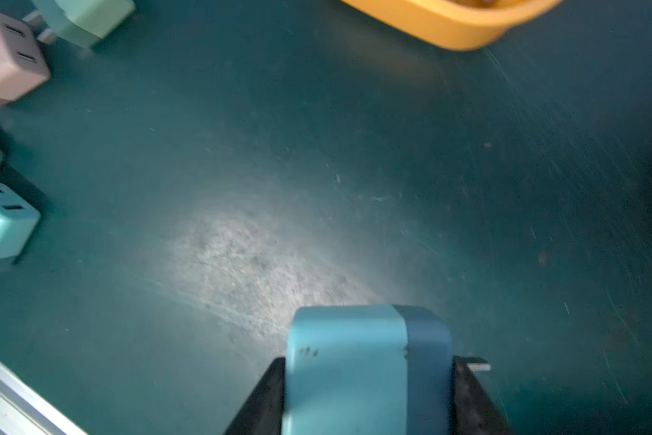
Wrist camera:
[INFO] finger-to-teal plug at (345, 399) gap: 0.014 m
